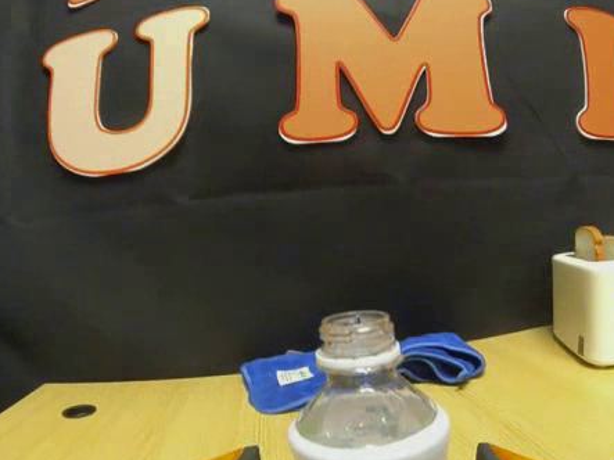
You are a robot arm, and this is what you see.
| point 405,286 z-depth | 680 mm |
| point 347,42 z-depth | 643 mm |
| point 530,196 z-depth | 666 mm |
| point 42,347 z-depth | 677 mm |
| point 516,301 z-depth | 697 mm |
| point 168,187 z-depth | 659 mm |
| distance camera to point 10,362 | 673 mm |
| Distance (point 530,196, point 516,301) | 210 mm |
